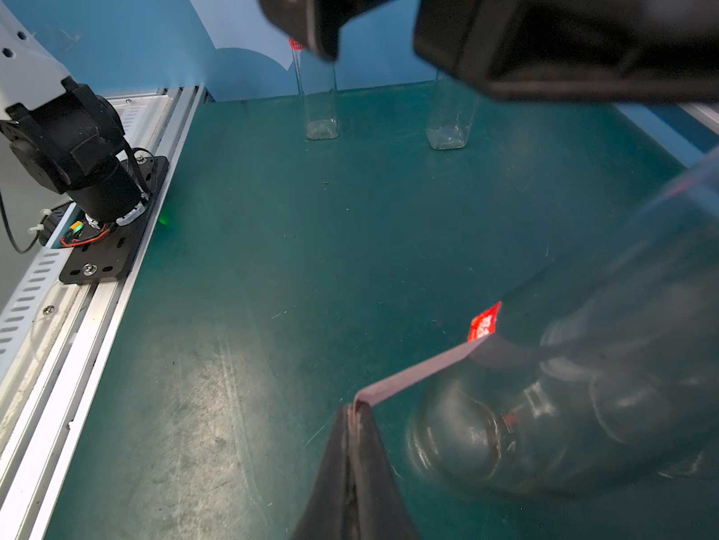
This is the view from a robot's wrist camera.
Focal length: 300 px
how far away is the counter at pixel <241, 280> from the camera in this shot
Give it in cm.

I'd say 33.9 centimetres.

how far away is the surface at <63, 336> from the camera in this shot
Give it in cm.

I'd say 30.3 centimetres.

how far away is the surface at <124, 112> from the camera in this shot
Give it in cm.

I'd say 52.8 centimetres.

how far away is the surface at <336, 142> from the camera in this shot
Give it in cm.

I'd say 47.6 centimetres.

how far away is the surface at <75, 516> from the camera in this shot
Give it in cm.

I'd say 22.8 centimetres.

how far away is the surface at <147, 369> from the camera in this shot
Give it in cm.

I'd say 28.6 centimetres.

